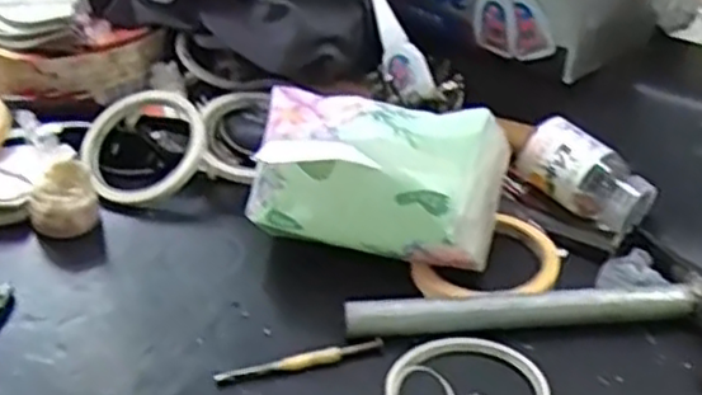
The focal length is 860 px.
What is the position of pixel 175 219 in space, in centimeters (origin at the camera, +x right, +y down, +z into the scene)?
(-12.4, 1.5, 61.4)

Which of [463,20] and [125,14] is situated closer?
[463,20]

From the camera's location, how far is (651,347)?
0.497m

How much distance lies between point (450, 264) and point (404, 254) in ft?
0.094

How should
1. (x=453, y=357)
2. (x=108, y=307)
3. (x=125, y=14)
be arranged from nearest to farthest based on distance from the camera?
(x=453, y=357) → (x=108, y=307) → (x=125, y=14)

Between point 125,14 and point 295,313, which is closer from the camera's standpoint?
point 295,313

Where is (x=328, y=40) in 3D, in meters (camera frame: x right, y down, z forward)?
(-0.017, -0.115, 0.624)

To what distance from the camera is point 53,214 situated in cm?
57.2

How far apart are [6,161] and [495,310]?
0.370 meters

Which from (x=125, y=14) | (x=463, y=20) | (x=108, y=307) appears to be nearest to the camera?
(x=108, y=307)

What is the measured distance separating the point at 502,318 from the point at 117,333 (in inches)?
8.93

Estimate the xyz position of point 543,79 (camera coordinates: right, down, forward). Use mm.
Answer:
(139, -85, 611)

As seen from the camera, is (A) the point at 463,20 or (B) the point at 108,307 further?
(A) the point at 463,20

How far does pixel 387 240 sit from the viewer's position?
51.9 cm

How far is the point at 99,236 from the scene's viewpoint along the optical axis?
1.938ft

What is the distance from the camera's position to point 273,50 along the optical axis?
646 mm

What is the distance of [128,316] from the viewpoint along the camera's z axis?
52.4 centimetres

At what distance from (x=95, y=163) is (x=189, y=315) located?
177mm

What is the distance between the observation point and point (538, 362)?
1.590 feet

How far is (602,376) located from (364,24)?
305mm

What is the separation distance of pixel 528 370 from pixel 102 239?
30.0cm

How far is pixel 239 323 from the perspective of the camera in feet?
1.713

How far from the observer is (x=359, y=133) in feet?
1.640
